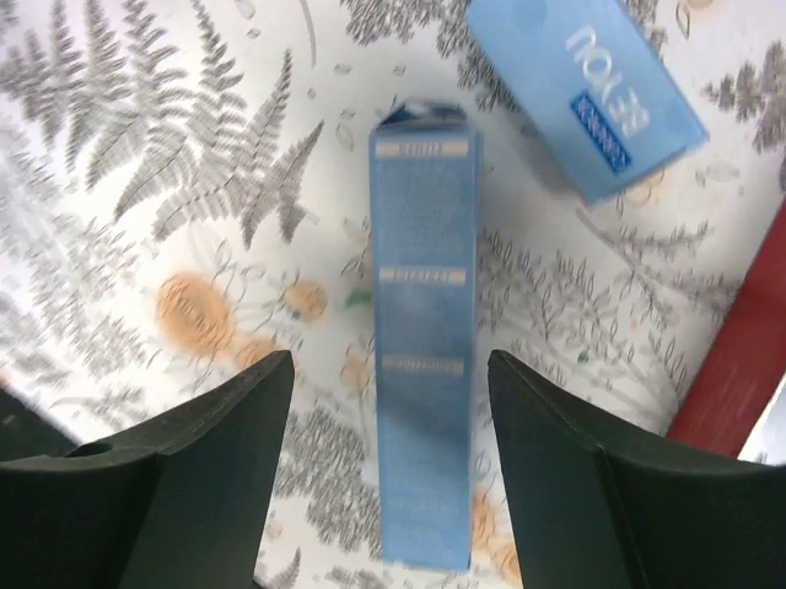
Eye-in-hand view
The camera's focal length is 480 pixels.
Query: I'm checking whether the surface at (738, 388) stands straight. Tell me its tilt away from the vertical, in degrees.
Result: 2
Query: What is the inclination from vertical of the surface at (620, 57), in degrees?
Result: 88
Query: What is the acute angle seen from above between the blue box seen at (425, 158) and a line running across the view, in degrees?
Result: 88
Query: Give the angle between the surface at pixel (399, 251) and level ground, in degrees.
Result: 1
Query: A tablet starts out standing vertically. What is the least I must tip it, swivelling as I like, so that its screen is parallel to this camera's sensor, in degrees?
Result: 69
